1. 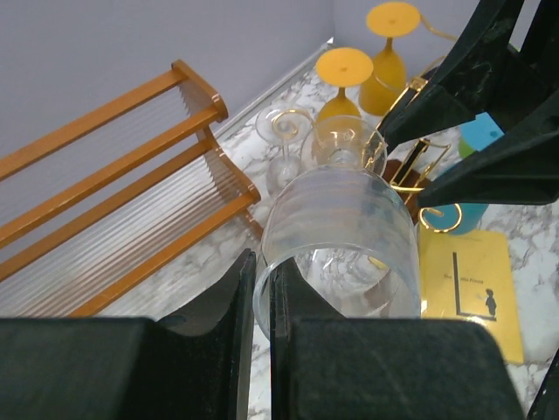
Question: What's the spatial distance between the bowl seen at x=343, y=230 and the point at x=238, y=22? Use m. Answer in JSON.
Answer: {"estimate_m": 0.658}

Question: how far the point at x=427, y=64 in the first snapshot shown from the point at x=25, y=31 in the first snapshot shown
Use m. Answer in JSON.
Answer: {"estimate_m": 0.777}

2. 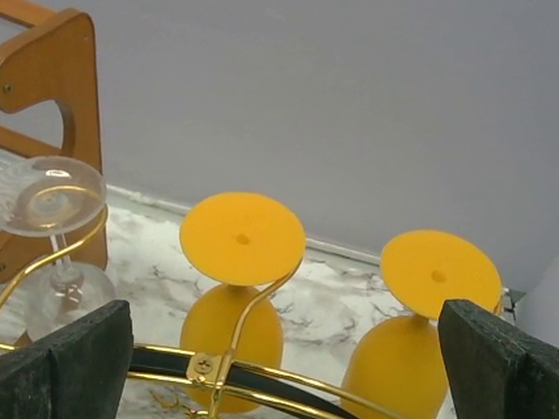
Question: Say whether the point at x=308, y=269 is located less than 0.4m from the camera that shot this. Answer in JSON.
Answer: {"estimate": false}

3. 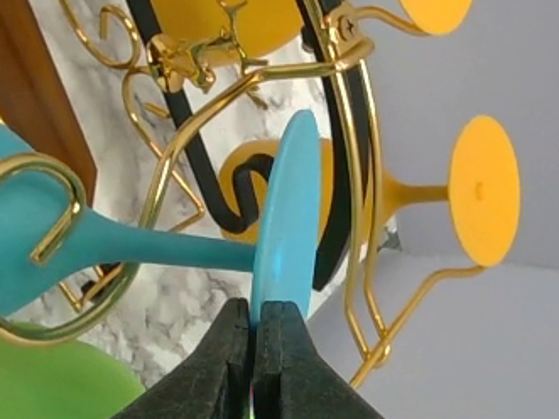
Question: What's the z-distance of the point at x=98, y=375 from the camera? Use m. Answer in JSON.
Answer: {"estimate_m": 0.272}

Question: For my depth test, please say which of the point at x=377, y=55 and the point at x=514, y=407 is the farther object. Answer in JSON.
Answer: {"estimate": "point at x=377, y=55"}

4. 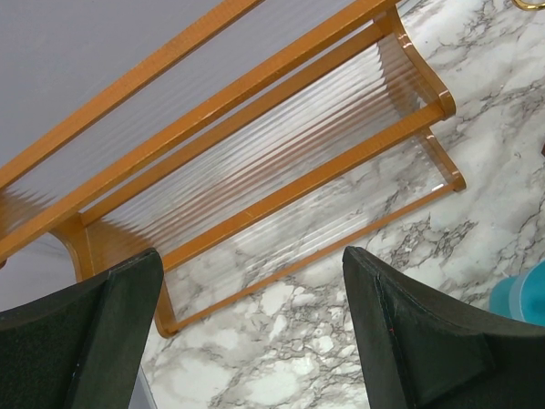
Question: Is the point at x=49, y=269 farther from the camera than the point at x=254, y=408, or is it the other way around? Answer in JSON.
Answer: {"estimate": "point at x=49, y=269"}

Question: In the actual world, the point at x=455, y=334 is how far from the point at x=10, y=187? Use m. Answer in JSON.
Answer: {"estimate_m": 0.477}

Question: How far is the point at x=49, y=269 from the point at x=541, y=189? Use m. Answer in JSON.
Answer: {"estimate_m": 0.763}

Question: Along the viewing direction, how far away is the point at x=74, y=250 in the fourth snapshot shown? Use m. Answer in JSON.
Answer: {"estimate_m": 0.472}

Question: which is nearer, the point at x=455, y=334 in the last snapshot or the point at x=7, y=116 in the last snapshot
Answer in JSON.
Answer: {"estimate": "point at x=455, y=334 in the last snapshot"}

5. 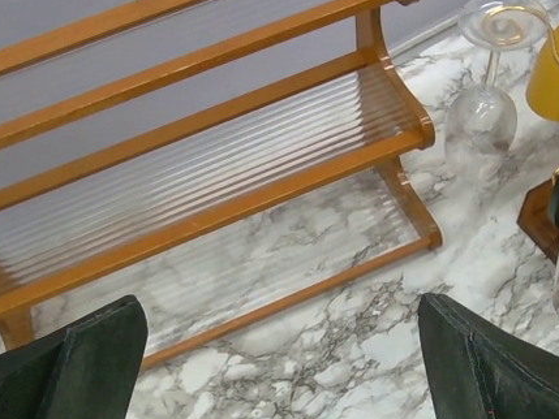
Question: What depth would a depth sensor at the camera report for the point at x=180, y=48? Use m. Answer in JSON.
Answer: {"estimate_m": 0.437}

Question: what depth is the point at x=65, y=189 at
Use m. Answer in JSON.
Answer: {"estimate_m": 0.531}

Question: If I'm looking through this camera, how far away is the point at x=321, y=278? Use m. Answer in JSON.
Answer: {"estimate_m": 0.585}

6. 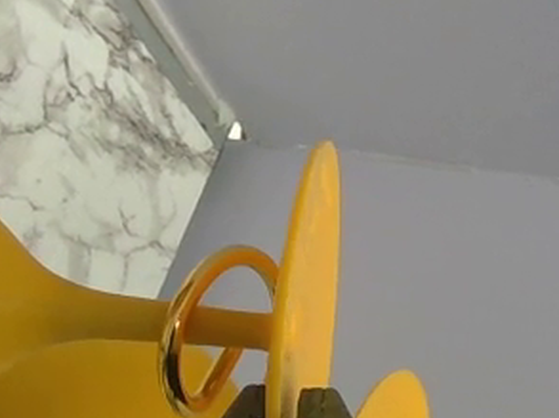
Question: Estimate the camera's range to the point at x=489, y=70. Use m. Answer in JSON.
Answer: {"estimate_m": 0.502}

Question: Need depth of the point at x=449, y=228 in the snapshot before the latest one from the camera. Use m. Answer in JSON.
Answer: {"estimate_m": 0.601}

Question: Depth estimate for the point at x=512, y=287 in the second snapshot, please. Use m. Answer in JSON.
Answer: {"estimate_m": 0.719}

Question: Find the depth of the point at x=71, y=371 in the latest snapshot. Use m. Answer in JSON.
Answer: {"estimate_m": 0.277}

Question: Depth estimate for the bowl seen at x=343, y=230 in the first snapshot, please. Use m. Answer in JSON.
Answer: {"estimate_m": 0.127}

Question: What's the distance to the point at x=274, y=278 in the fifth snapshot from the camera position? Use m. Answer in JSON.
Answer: {"estimate_m": 0.603}

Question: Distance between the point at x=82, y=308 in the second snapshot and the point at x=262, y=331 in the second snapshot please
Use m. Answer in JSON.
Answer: {"estimate_m": 0.133}

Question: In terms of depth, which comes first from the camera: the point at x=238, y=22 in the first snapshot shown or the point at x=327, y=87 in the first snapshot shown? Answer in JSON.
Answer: {"estimate": "point at x=238, y=22 in the first snapshot shown"}

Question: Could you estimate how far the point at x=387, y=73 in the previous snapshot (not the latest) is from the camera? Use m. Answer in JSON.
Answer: {"estimate_m": 0.510}

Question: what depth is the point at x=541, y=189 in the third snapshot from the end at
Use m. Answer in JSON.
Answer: {"estimate_m": 0.443}

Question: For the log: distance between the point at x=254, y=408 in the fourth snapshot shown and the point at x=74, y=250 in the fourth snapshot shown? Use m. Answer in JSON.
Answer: {"estimate_m": 0.333}

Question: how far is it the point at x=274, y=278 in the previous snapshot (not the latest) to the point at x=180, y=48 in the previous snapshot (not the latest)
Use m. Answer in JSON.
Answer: {"estimate_m": 0.282}

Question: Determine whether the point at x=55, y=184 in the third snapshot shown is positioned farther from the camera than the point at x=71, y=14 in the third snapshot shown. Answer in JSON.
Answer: {"estimate": false}

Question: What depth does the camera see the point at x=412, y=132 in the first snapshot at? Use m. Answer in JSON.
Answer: {"estimate_m": 0.251}

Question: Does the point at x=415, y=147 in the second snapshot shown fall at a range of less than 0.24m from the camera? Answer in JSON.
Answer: {"estimate": false}

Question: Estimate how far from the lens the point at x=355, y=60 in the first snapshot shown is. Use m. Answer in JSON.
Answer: {"estimate_m": 0.458}

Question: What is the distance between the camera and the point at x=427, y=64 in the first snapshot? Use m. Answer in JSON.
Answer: {"estimate_m": 0.806}

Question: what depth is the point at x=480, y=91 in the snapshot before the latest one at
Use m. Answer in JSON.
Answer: {"estimate_m": 0.476}

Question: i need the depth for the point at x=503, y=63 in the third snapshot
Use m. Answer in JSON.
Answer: {"estimate_m": 0.609}

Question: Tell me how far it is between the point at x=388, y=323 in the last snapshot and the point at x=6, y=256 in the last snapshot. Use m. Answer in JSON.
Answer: {"estimate_m": 0.428}

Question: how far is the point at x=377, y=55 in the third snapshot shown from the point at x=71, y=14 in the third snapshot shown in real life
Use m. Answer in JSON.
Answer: {"estimate_m": 0.351}

